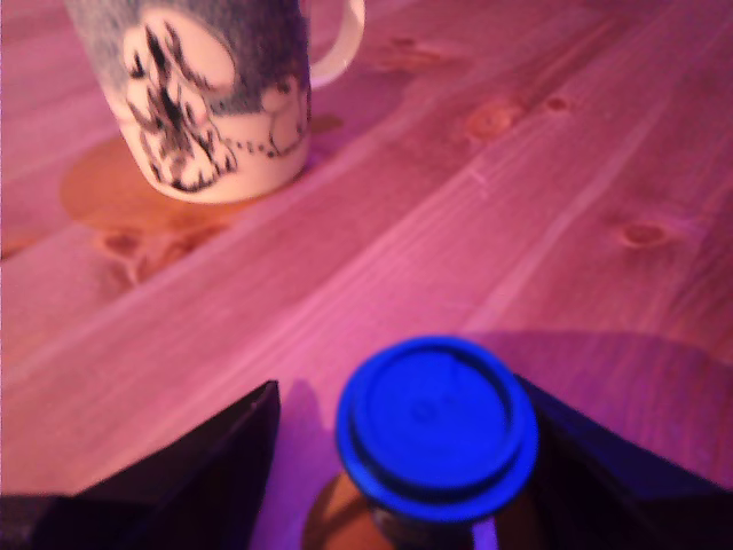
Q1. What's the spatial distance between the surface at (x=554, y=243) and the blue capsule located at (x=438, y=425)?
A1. Roughly 0.119 metres.

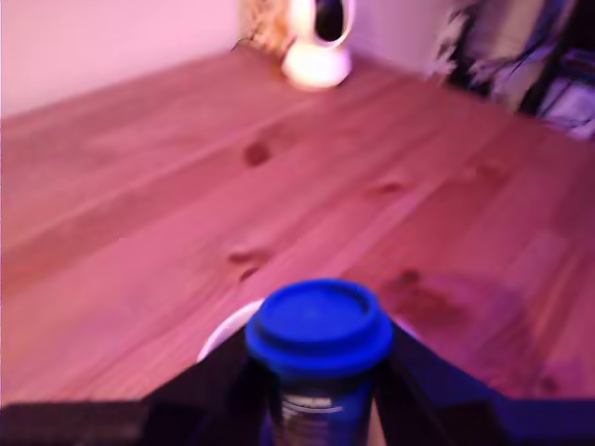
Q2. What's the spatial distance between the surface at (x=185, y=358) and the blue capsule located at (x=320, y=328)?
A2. Roughly 0.189 metres.

